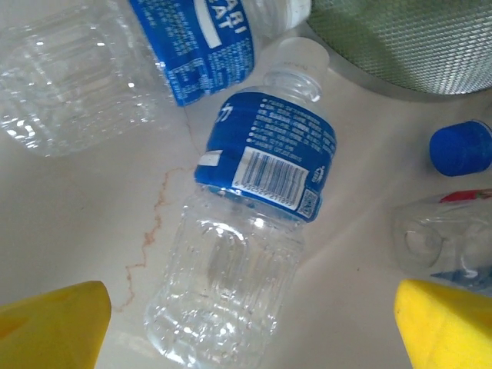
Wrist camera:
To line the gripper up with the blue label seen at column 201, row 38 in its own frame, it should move 2.2 centimeters to the left and 7.2 centimeters up.
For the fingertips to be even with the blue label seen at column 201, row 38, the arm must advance 7.8 centimeters.
